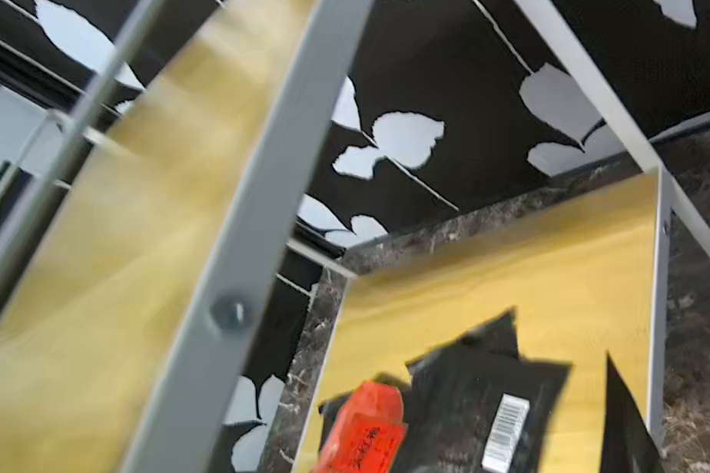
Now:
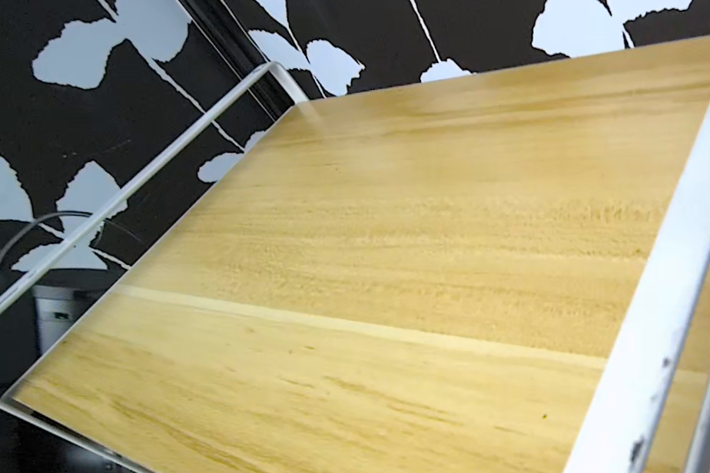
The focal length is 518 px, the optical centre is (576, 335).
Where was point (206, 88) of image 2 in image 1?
hidden
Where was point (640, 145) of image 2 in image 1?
[261, 16]
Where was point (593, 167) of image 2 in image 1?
[231, 59]
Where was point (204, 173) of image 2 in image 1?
hidden
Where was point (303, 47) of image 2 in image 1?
hidden
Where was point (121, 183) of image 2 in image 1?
hidden
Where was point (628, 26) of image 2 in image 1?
out of view
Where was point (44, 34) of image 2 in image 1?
out of view
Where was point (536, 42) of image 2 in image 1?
out of view
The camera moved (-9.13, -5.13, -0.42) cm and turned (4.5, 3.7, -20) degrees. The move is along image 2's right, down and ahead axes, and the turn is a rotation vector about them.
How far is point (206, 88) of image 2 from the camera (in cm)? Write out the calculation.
Match in image 1: hidden, so can't triangulate
Depth ≈ 63.7 cm
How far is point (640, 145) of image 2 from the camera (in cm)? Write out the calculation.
Match in image 1: (261, 16)
Lens distortion: small, but non-square pixels can throw off triangulation
Depth ≈ 16.4 cm
